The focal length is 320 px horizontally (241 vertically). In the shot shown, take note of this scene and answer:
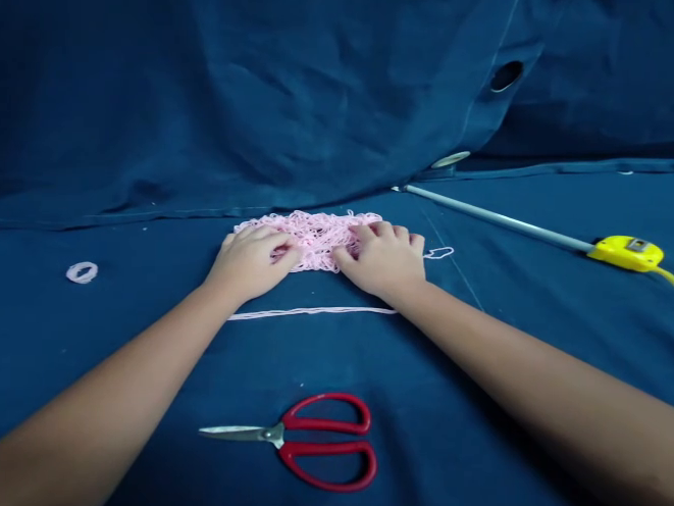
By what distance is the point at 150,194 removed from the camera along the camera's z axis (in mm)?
503

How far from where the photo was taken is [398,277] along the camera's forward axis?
0.37m

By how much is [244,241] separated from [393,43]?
0.38m

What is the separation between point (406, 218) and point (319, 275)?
21.5 centimetres

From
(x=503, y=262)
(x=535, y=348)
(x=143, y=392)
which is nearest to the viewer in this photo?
(x=143, y=392)

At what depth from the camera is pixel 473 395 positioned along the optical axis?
0.32m

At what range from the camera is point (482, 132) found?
1.778 ft

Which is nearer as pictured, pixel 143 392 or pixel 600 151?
pixel 143 392

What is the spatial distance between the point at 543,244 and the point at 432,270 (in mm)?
173

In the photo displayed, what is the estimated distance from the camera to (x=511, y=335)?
32.1cm

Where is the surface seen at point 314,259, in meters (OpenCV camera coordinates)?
(-0.034, 0.011, 0.441)

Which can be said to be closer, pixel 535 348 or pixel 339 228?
pixel 535 348

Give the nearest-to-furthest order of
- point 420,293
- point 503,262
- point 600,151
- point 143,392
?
point 143,392 < point 420,293 < point 503,262 < point 600,151

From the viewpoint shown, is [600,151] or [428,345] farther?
[600,151]

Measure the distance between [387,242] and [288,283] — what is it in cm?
14.5

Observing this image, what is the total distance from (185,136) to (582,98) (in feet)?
2.06

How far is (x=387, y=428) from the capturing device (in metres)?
0.30

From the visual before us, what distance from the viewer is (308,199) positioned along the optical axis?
0.55m

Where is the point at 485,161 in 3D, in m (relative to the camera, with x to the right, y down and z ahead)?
(0.292, -0.247, 0.670)

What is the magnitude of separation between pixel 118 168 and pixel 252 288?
0.36 m

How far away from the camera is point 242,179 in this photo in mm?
507

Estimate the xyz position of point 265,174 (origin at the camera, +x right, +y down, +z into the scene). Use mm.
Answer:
(-122, -173, 507)

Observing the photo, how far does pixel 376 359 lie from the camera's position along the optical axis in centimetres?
34.6
